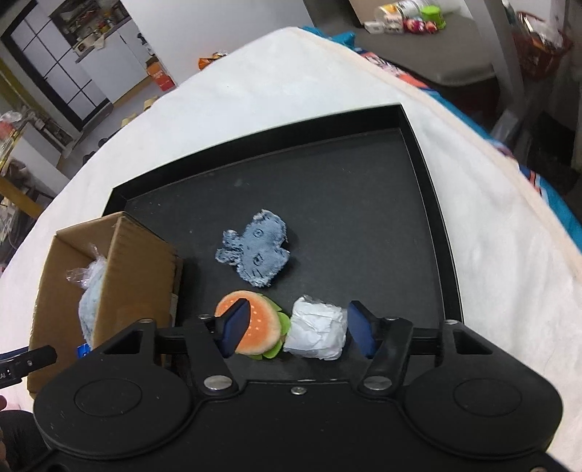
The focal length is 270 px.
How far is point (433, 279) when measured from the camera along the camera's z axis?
0.607ft

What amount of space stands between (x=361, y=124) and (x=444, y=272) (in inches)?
6.43

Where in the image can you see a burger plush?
[262, 326]

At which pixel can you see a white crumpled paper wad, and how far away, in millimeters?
(316, 332), 173 millimeters

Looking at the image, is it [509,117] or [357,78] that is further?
[509,117]

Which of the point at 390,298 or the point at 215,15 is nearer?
the point at 390,298

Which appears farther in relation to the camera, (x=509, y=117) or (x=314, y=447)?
(x=509, y=117)

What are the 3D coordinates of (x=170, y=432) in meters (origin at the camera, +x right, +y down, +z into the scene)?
(-0.024, 0.037, 0.038)

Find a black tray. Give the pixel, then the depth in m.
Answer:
(429,188), 0.191 m

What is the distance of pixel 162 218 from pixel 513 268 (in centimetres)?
36.6

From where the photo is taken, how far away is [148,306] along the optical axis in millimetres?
192

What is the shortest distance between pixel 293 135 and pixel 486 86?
1.209 feet

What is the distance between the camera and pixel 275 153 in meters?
0.283

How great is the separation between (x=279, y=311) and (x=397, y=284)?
0.309 feet

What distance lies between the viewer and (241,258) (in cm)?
22.9

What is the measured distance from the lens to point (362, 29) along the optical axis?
1.603 feet

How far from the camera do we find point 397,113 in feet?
0.765

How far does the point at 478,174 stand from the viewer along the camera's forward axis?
0.197 meters

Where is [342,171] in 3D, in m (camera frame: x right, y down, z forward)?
(0.043, -0.065, 0.248)

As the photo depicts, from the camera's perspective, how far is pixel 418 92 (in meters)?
0.261
